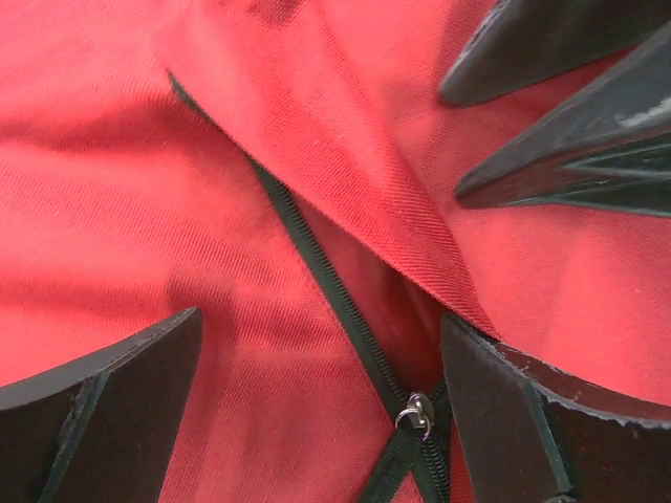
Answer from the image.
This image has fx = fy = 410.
Between pixel column 531, row 401 and pixel column 59, row 327, the one closer to the camera is pixel column 531, row 401.
Pixel column 55, row 349 sits 145 mm from the camera.
Pixel column 130, row 165 has a depth from the camera of 147 mm.
